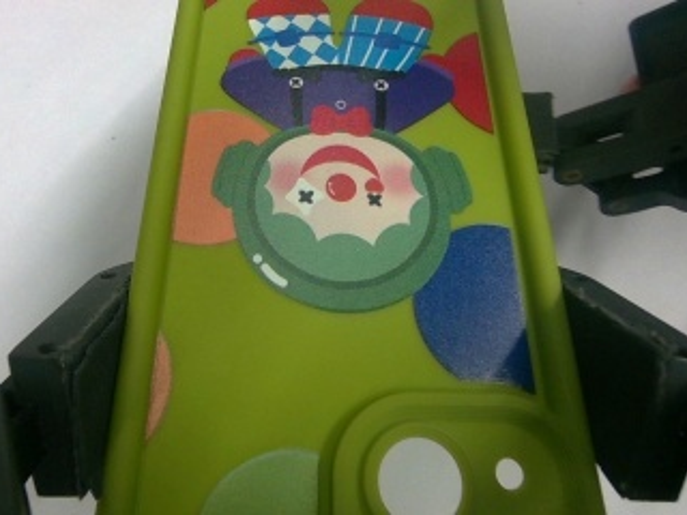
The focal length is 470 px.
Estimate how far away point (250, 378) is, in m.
0.072
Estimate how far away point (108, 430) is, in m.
0.070
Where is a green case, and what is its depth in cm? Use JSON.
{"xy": [348, 380], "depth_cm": 7.1}
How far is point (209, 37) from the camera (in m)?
0.092
